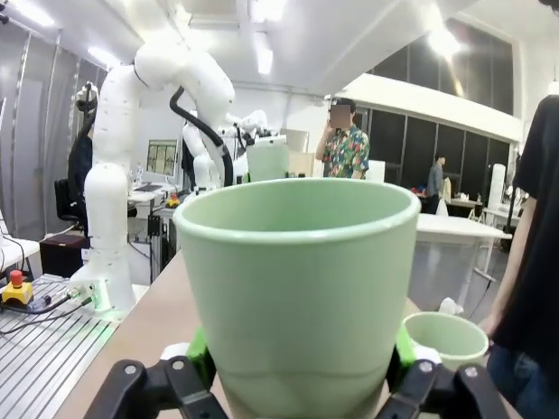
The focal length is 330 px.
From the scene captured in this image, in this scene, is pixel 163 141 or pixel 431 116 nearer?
pixel 163 141

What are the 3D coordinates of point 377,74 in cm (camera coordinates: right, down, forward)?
(174.4, -243.8, 530.8)

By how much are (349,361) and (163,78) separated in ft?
2.653

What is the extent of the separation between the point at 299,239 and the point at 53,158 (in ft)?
15.241

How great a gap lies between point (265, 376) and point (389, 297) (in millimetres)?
41

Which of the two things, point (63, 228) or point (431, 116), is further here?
point (431, 116)

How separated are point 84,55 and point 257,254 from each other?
5088 millimetres

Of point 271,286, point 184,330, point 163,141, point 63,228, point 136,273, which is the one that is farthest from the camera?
point 63,228

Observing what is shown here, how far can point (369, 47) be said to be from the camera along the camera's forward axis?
3.091 meters

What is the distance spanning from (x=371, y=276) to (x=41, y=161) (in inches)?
175.07

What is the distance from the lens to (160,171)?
3250 mm

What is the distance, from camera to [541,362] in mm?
413

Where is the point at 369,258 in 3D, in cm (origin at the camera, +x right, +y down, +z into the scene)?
(2.1, 1.1, 7.2)

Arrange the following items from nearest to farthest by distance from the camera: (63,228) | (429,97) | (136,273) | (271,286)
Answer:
1. (271,286)
2. (136,273)
3. (63,228)
4. (429,97)

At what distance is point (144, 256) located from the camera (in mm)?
2347

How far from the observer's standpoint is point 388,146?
223.74 inches

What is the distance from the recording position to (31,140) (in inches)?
117.19

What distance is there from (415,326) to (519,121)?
7.166m

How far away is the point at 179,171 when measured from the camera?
3.262m

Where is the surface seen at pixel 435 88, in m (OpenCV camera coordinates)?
(2.870, -2.248, 5.225)

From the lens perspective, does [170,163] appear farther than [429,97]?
No

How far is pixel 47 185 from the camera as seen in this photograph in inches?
136.62

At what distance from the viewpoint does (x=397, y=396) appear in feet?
0.254
